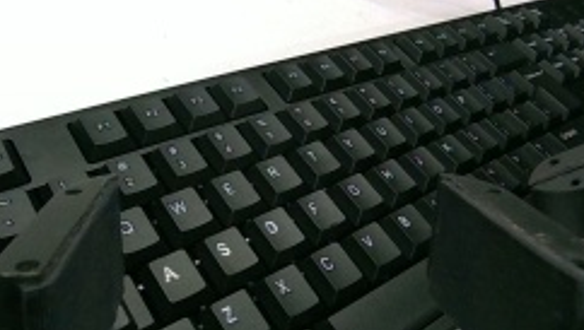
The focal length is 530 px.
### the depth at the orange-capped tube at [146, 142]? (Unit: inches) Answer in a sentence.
I can't tell, because I don't see any orange-capped tube.

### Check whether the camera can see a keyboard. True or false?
true

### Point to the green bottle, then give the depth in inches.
I don't see the green bottle anywhere in the frame.

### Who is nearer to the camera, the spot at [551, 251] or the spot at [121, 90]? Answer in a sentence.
Between the spot at [121, 90] and the spot at [551, 251], the nearer to the camera turns out to be the spot at [551, 251].

